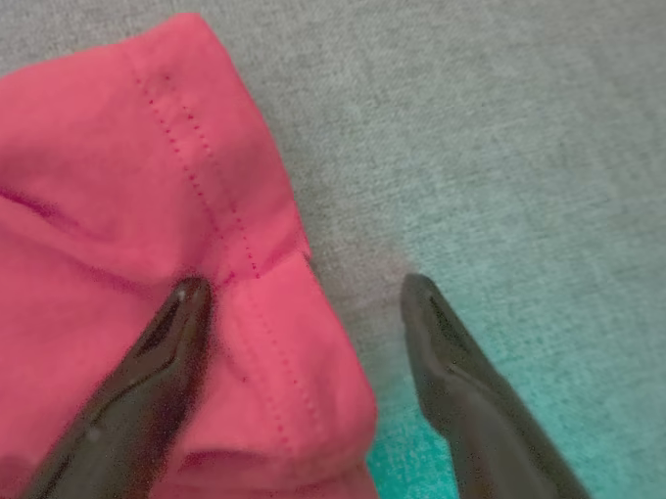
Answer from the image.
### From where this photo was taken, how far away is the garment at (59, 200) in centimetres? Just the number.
9.6

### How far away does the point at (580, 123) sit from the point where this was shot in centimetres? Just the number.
11.1

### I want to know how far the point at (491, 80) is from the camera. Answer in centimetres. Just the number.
11.3

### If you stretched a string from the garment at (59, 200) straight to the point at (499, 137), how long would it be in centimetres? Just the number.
9.5

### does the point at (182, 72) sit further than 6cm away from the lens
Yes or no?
yes

